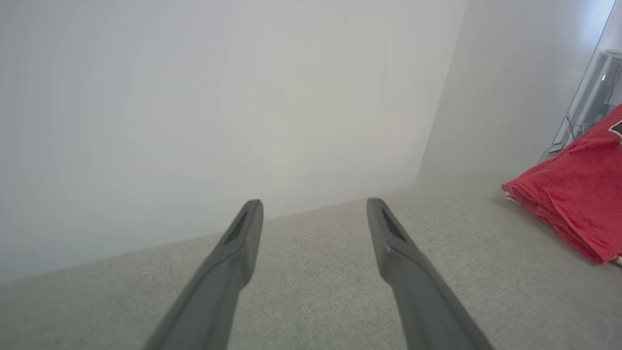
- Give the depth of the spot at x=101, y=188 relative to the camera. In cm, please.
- around 35.0 cm
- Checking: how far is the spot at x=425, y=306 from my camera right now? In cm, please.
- around 6.8 cm
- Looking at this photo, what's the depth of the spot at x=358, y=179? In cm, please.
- around 58.5 cm
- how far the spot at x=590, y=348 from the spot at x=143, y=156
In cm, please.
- around 49.3 cm
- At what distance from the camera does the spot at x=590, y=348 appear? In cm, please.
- around 17.8 cm
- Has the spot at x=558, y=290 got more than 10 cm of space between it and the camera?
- yes
